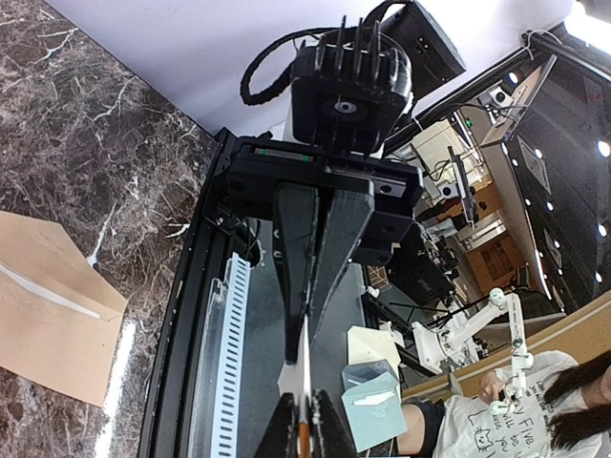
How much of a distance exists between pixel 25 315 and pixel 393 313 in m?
0.863

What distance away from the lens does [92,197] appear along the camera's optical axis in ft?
1.202

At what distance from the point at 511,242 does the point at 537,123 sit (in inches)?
89.50

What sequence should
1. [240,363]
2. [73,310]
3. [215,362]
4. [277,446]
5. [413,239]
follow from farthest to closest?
[413,239] > [240,363] > [215,362] > [73,310] > [277,446]

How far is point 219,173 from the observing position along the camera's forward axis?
610mm

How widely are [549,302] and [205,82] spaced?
2718mm

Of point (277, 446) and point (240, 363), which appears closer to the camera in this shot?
point (277, 446)

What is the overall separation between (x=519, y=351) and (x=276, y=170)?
71.7 cm

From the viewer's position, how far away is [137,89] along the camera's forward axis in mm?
546

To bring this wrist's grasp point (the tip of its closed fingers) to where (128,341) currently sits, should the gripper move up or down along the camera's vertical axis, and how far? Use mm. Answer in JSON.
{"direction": "down", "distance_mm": 69}

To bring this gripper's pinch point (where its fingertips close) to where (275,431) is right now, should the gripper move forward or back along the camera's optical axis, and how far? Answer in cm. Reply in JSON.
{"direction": "back", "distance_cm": 2.4}

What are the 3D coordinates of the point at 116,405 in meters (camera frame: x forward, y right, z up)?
(0.266, -0.183, -0.177)

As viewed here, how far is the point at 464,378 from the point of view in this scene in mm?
2006

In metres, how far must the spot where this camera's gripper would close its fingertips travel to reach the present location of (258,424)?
0.365

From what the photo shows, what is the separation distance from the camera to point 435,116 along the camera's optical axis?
2.309ft

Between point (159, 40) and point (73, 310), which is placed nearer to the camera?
point (73, 310)

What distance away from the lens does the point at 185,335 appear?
382 mm

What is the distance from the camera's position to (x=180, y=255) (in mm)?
447

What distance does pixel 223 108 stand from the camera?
702mm

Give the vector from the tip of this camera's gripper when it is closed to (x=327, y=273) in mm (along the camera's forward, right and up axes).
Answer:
(48, 11, 35)

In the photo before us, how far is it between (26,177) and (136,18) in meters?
0.459

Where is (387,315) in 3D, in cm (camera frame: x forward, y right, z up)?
(85.9, 24.7, -23.3)

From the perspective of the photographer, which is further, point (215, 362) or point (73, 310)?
point (215, 362)

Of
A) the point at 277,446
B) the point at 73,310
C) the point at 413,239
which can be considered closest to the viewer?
the point at 277,446

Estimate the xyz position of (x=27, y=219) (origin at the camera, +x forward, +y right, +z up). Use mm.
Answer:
(250, -269, 10)

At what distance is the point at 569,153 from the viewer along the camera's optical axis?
3.254 meters

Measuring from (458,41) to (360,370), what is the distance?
74.0 centimetres
